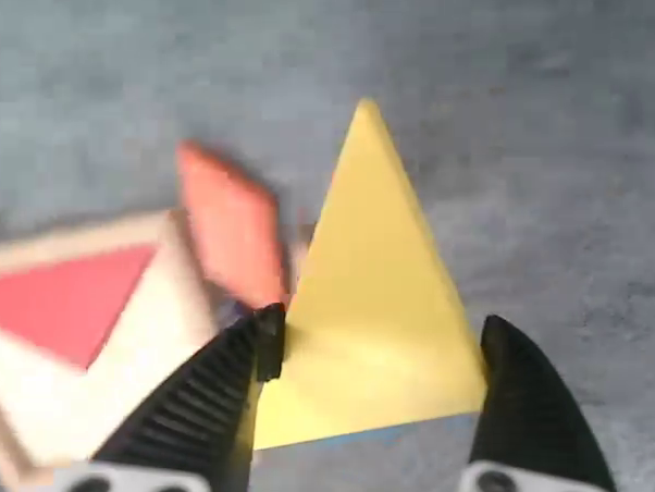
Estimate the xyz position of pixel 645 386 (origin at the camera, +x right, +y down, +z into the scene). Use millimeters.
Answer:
(133, 59, 209)

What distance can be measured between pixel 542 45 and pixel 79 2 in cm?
14.6

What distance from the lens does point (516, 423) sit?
0.286 feet

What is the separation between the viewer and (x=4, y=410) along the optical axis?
224 mm

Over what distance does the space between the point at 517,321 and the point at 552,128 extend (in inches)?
3.01

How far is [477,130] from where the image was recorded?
16.7 cm

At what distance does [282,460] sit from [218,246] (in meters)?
0.115

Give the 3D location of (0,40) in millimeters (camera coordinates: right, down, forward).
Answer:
(-107, -67, 160)

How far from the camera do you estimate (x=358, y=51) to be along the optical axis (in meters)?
0.158

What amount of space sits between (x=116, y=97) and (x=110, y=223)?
0.047 m

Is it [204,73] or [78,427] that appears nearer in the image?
[204,73]

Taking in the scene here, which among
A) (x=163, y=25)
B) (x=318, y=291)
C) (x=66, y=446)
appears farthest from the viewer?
(x=66, y=446)

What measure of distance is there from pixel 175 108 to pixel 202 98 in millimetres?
10

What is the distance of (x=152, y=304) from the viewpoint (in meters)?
0.198

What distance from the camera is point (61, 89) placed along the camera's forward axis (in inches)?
6.54

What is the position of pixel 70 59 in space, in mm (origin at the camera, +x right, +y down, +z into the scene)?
(-85, -61, 162)

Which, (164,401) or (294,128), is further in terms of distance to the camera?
(294,128)

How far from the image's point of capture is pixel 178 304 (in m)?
0.195

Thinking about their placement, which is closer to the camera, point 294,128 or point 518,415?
point 518,415

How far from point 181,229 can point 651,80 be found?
16.6 cm

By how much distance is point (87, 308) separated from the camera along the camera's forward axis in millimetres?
194

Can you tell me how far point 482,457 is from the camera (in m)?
0.081

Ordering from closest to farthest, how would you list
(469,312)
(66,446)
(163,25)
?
(163,25) < (469,312) < (66,446)
